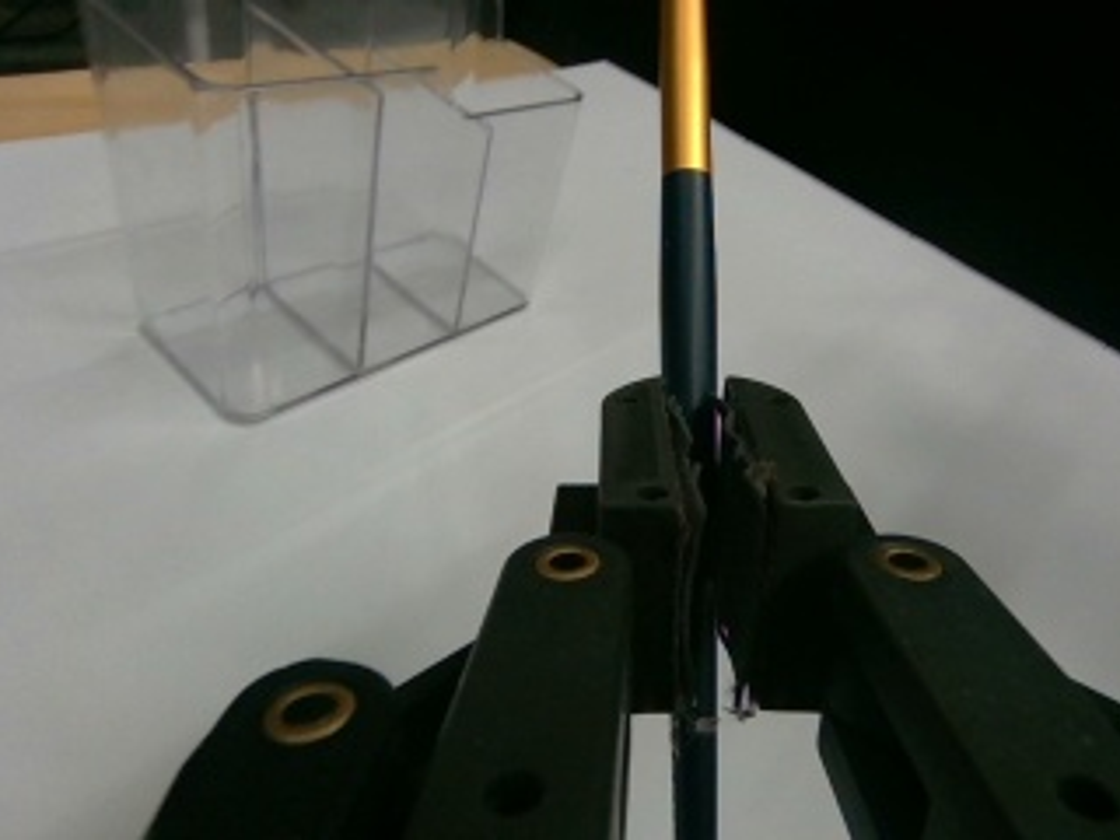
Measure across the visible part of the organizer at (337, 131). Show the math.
Actual size: about 13.1 cm
Edges: (120, 210), (551, 210)
Size in pixels = 551 - 120 = 431 px
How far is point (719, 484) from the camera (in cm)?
9.1
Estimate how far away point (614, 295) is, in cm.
32.9
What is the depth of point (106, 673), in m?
0.17
